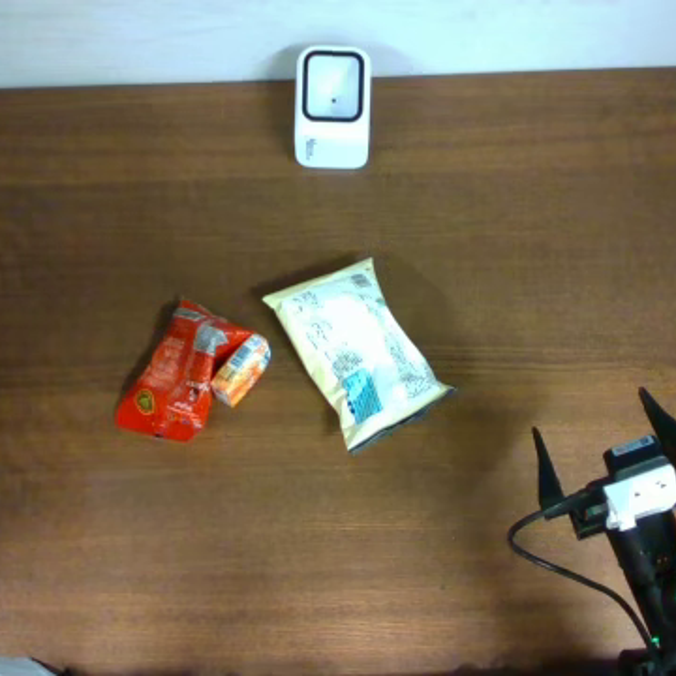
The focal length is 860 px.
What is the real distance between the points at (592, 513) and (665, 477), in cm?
8.8
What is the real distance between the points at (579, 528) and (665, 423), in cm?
11.6
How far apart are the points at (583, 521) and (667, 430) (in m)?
0.104
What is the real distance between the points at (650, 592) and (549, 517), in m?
0.099
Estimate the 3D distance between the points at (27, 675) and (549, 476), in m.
0.446
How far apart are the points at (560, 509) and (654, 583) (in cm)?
9.0
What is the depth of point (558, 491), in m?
0.714
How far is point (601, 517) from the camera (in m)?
0.696
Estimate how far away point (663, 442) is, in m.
0.750
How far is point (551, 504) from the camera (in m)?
0.710
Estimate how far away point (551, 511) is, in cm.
71.3
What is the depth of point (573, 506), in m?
0.704
